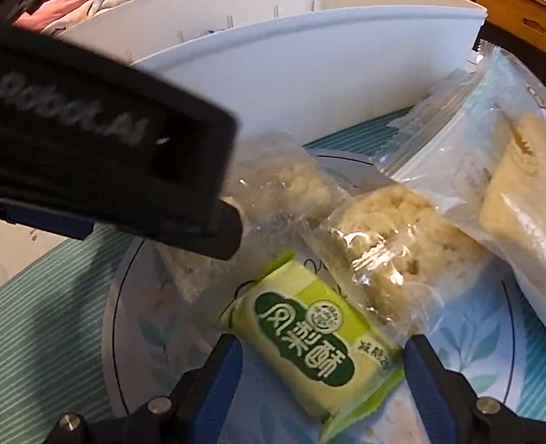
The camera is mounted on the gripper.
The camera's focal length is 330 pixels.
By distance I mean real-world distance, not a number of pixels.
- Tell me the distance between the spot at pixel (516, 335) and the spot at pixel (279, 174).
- Looks like 13.5 cm.
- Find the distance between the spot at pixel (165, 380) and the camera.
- It's roughly 12.3 cm from the lens.
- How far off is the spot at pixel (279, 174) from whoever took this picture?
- Roughly 15.0 cm.
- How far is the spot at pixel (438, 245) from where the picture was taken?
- Looks like 11.5 cm.
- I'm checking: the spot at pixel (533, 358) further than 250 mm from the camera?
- No.
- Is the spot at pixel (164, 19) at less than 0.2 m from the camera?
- No.
